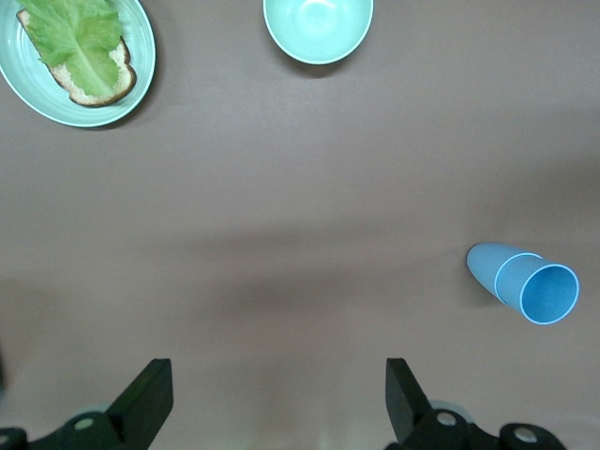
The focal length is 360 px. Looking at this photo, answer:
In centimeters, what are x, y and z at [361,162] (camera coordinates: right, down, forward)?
(8.7, -9.8, 53.8)

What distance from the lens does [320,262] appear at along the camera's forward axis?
1.861ft

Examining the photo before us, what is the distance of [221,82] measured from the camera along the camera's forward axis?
1.651ft

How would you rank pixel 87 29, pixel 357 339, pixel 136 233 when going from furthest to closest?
pixel 357 339, pixel 136 233, pixel 87 29

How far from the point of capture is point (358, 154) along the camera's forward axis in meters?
0.535

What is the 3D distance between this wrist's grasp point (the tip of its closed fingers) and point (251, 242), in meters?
0.398

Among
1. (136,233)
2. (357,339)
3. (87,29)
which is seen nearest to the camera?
(87,29)

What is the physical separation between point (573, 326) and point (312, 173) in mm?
520

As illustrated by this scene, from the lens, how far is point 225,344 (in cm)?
58.9

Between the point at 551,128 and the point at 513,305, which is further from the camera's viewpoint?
the point at 551,128

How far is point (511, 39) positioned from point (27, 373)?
89.7cm

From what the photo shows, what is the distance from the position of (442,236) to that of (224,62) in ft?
1.353

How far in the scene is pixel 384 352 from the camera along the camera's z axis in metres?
0.608

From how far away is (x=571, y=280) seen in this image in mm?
446

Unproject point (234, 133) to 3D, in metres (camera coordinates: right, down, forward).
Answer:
(-0.097, -0.137, 0.519)

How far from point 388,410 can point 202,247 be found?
45.0 centimetres

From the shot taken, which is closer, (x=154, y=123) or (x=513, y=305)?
(x=513, y=305)

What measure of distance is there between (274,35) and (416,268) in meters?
0.396

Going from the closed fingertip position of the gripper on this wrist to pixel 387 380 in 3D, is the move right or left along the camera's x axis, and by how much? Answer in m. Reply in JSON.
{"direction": "right", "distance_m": 0.044}

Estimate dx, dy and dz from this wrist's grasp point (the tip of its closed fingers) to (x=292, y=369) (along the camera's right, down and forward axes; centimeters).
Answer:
(-0.6, 17.3, 44.1)

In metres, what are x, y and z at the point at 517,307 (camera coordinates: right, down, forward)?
(0.270, 0.098, 0.452)

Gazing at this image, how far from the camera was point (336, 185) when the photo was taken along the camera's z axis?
1.781ft

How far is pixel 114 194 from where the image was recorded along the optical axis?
0.528m

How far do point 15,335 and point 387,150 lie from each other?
64.2 centimetres

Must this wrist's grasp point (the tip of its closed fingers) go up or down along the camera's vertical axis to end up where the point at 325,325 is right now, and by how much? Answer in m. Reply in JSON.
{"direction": "down", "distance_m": 0.095}

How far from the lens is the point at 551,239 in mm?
581
